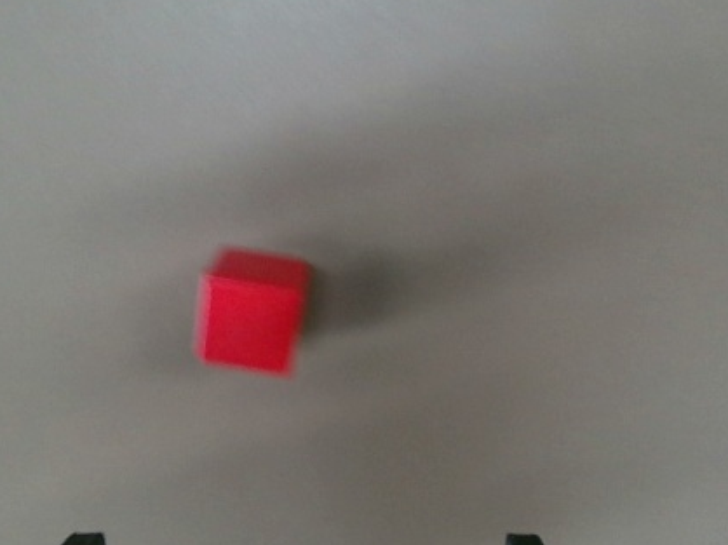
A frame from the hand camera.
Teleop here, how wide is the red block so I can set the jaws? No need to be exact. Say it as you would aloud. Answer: Five centimetres.
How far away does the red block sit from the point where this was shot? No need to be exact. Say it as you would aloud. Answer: Thirty-three centimetres.
